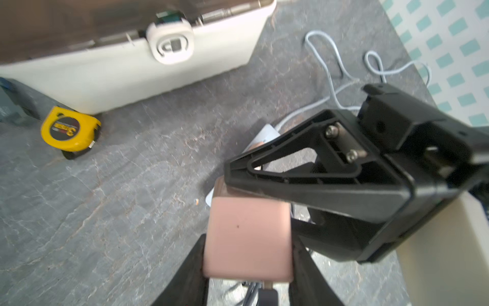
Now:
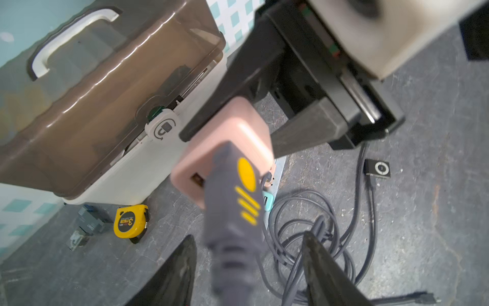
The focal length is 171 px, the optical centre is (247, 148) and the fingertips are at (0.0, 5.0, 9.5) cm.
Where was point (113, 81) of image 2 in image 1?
out of view
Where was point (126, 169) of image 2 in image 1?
[92, 66]
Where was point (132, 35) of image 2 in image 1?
out of view
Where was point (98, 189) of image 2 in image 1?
[39, 70]
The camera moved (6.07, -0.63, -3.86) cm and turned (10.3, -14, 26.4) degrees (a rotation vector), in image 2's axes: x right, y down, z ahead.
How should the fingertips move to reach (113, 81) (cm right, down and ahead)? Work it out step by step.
Same point in image 1: out of view, so can't triangulate
Depth by eye ≈ 20.3 cm
Right of the camera ≈ -15.9 cm
Down from the camera ≈ -7.4 cm
From the fingertips = (right, down, depth) - fingertips = (-15.9, -7.4, 20.3) - (0.0, 5.0, 9.5) = (-15.9, -12.4, 10.8) cm
Between the fingers? no
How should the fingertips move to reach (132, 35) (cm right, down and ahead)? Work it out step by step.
Same point in image 1: out of view, so can't triangulate
Depth by eye ≈ 20.6 cm
Right of the camera ≈ -13.9 cm
Down from the camera ≈ -12.7 cm
From the fingertips = (right, down, depth) - fingertips = (-13.9, -12.7, 20.6) - (0.0, 5.0, 9.5) = (-13.9, -17.7, 11.1) cm
Between the fingers? no
